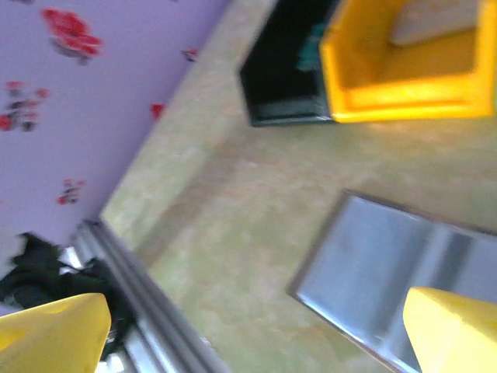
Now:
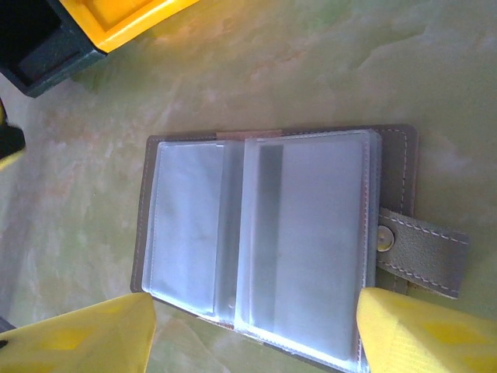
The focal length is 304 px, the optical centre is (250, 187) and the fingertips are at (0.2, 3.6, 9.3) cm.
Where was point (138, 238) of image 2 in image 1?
[305, 256]
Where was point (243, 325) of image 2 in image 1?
[388, 355]
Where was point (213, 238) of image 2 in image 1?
[383, 281]
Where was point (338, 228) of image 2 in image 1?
out of view
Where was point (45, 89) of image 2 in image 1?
[267, 126]
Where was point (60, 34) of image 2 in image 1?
[308, 100]
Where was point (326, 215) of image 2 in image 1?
out of view
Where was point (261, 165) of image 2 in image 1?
[449, 245]
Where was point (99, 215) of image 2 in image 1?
[268, 226]
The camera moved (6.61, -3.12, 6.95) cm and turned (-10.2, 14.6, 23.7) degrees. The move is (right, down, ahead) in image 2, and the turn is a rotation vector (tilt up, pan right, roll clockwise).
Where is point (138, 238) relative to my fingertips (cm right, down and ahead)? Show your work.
Match in image 1: (305, 256)
Lens distortion: small
Corrected for the turn = (305, 256) rotated by (10.2, -14.6, -23.7) degrees = (240, 190)
Shift in x = 240 - 138 = 102 px
Pixels from centre = 240 - 250 = -10 px
Depth = (focal length * move right - pixels from centre * move ahead) / shift = (304 * 6.61 - (-10) * 6.95) / 102 = (2009.44 - (-69.5)) / 102 = 2078.94 / 102 = 20.4 cm
Right of the camera = (x - centre x) * depth / focal length = (138 - 250) * 20.4 / 304 = -7.5 cm
Down from the camera = (y - centre y) * depth / focal length = (238 - 187) * 20.4 / 304 = 3.4 cm
From the fingertips = (right, down, depth) - fingertips = (-7.5, 3.4, 20.4) - (0.2, 3.6, 9.3) = (-7.7, -0.2, 11.1) cm
Between the fingers? no
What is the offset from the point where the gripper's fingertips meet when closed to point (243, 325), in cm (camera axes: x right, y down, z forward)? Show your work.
Match in image 1: (388, 355)
Lens distortion: small
Corrected for the turn = (388, 355) rotated by (10.2, -14.6, -23.7) degrees = (335, 236)
Shift in x = 335 - 243 = 92 px
Pixels from centre = 335 - 250 = 85 px
Depth = (focal length * move right - pixels from centre * move ahead) / shift = (304 * 6.61 - 85 * 6.95) / 92 = (2009.44 - 590.75) / 92 = 1418.69 / 92 = 15.4 cm
Right of the camera = (x - centre x) * depth / focal length = (243 - 250) * 15.4 / 304 = -0.4 cm
Down from the camera = (y - centre y) * depth / focal length = (325 - 187) * 15.4 / 304 = 7.0 cm
From the fingertips = (right, down, depth) - fingertips = (-0.4, 7.0, 15.4) - (0.2, 3.6, 9.3) = (-0.6, 3.4, 6.1) cm
Between the fingers? no
